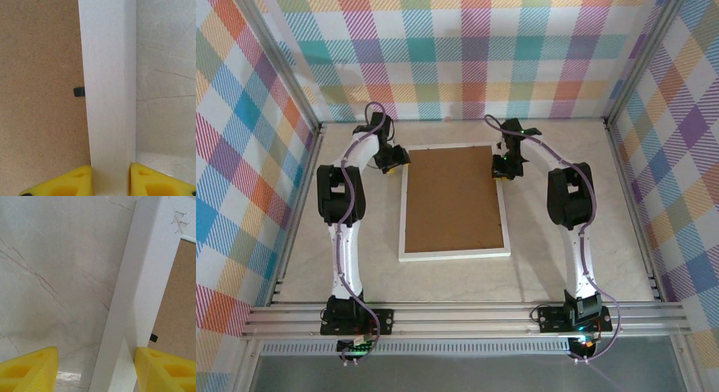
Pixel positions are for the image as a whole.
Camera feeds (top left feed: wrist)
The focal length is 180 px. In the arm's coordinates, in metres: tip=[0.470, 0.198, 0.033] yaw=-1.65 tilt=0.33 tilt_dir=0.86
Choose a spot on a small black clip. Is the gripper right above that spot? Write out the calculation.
Small black clip: pixel (79, 92)
Where the gripper would land: (109, 174)
Error right in the picture ≈ -0.022 m
Error up in the picture ≈ 0.040 m
Picture right, in the arm's axes = (cos(yaw), sin(yaw)) = (cos(-1.65), sin(-1.65)) = (-0.079, -0.997)
Picture up, in the arm's axes = (-sin(yaw), cos(yaw)) = (0.997, -0.079)
Move = error right × picture right + error up × picture up = -0.022 × (-0.079, -0.997) + 0.040 × (0.997, -0.079) = (0.042, 0.019) m
Goal = tip + move = (0.470, 0.198) + (0.042, 0.019) = (0.512, 0.217) m
Distance to move = √(0.042² + 0.019²) = 0.046 m
Lined up (within 0.02 m)? 0.046 ≥ 0.02, so no
